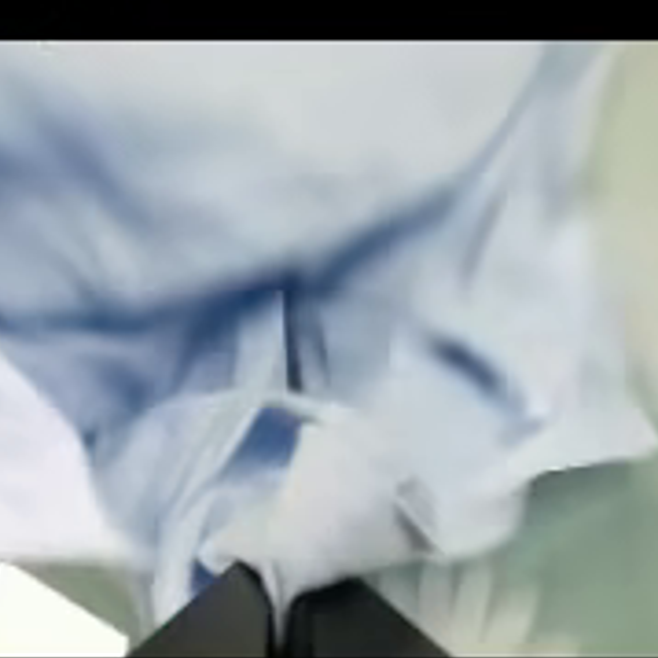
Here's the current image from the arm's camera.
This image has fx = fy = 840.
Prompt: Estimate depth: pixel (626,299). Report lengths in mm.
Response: 291 mm.

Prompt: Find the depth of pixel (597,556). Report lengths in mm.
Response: 299 mm.

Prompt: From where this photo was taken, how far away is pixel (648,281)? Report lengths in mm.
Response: 288 mm.

